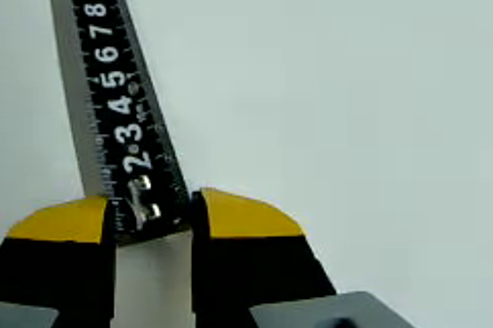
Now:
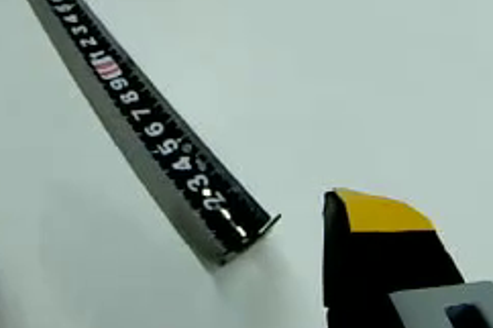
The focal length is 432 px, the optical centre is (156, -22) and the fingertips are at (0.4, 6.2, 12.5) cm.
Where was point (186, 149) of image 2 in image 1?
[131, 89]
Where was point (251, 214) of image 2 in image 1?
[171, 191]
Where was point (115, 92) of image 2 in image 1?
[81, 0]
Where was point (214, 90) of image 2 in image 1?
[191, 38]
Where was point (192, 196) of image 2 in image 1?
[113, 147]
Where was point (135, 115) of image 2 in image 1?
[92, 31]
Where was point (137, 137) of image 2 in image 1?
[82, 57]
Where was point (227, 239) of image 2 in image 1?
[128, 215]
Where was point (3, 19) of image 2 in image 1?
out of view
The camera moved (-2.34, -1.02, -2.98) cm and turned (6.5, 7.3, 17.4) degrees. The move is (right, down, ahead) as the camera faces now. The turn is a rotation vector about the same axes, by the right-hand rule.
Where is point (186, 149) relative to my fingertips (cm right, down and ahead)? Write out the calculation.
Same point in image 1: (131, 89)
Lens distortion: large, but it has little effect on this depth
Corrected for the turn = (131, 89) rotated by (-6.5, -7.3, -17.4) degrees = (118, 155)
Parallax in x = 118 - 186 = -68 px
Pixels from centre = 118 - 156 = -38 px
Depth = (focal length × move right - pixels from centre × move ahead) / parallax = (432 × (-2.34) - (-38) × (-2.98)) / (-68) = (-1010.88 - 113.24) / (-68) = -1124.12 / (-68) = 16.5 cm
Right of the camera ≈ 1.2 cm
Down from the camera ≈ 6.9 cm
Offset = (right, down, depth) - fingertips = (1.2, 6.9, 16.5) - (0.4, 6.2, 12.5) = (0.8, 0.7, 4.0) cm
Would the fingertips close on that exact spot? no
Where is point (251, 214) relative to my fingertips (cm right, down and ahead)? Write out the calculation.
Same point in image 1: (171, 191)
Lens distortion: too large to triangulate
Estimated depth ≈ 13.9 cm
Right of the camera ≈ 3.5 cm
Down from the camera ≈ 8.7 cm
Offset = (right, down, depth) - fingertips = (3.5, 8.7, 13.9) - (0.4, 6.2, 12.5) = (3.1, 2.5, 1.4) cm
Would the fingertips close on that exact spot? no
